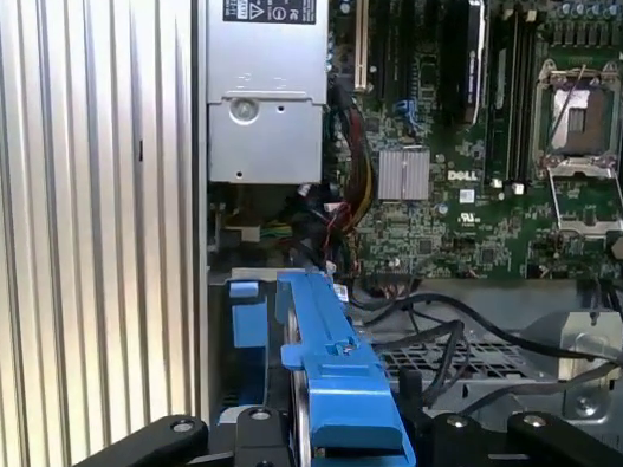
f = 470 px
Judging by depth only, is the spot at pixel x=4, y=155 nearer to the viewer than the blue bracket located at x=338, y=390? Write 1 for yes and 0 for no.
0
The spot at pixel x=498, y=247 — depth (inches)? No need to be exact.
17
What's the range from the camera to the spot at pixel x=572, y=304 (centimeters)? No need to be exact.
47
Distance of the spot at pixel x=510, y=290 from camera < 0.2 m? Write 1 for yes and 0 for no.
0
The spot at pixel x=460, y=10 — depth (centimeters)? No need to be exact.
37
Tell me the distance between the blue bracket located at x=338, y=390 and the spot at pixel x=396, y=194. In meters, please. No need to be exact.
0.33
